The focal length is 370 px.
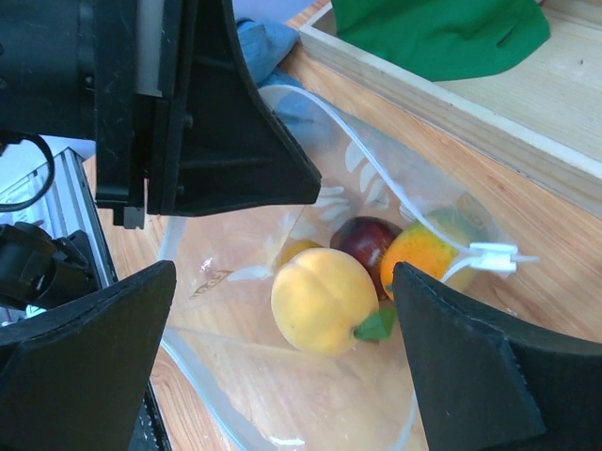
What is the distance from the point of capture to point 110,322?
99 millimetres

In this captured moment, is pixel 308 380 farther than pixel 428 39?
No

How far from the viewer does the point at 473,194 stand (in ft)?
1.310

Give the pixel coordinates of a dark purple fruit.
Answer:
(370, 242)

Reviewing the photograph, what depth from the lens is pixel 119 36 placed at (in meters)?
0.101

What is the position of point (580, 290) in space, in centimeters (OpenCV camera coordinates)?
(25.6, 6.1, 32.7)

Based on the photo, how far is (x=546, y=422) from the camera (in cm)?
6.1

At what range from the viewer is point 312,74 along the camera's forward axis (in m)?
0.563

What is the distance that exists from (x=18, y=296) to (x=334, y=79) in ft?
1.590

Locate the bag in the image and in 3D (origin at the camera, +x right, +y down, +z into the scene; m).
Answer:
(282, 395), at (-0.016, 0.171, 0.362)

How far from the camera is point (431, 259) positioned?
256mm

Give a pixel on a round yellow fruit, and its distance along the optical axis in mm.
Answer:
[324,300], 258 mm

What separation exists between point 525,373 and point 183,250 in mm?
458

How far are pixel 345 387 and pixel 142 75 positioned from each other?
32.5 cm

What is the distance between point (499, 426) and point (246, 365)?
34.6 cm

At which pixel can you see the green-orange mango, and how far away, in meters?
(428, 249), 0.259 meters

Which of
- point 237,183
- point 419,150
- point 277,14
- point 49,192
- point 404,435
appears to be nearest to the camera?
point 237,183

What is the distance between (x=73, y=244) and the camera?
1.731ft

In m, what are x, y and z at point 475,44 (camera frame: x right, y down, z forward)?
(0.228, -0.230, 0.465)

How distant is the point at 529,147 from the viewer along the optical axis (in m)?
0.356

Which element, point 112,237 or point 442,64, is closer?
point 442,64
